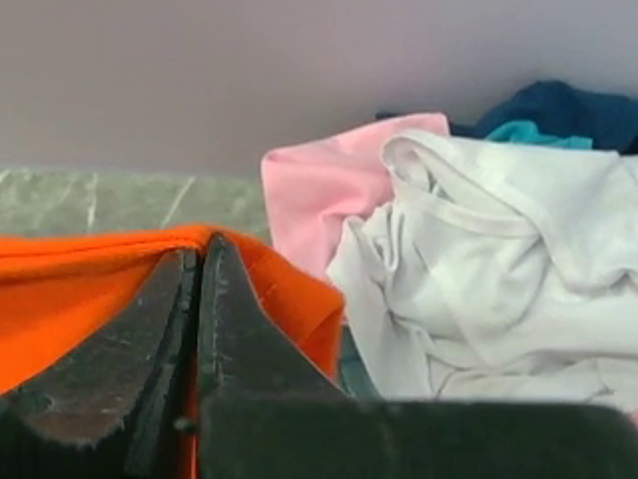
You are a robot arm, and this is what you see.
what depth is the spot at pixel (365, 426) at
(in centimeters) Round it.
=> I'd say 3 cm.
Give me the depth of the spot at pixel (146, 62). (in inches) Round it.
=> 24 in.
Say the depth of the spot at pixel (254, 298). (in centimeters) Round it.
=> Its depth is about 11 cm.
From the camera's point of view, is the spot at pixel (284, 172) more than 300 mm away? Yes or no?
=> yes
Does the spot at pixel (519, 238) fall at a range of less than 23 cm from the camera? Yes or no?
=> no
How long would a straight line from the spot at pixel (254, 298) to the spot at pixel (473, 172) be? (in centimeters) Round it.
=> 47 cm or so.
